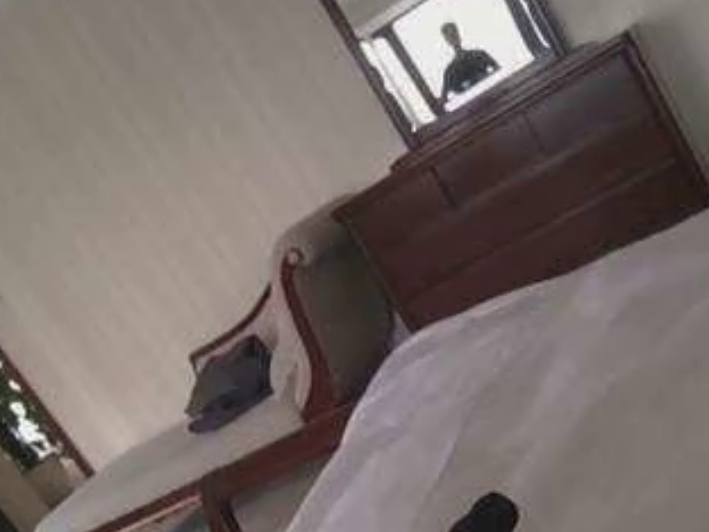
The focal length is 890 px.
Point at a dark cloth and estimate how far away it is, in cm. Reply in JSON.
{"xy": [471, 67], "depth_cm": 329.8}
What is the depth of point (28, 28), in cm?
369.0
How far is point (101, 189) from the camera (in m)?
3.918
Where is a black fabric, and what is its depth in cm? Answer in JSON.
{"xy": [235, 380], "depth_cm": 345.2}
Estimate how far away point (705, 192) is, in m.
2.840
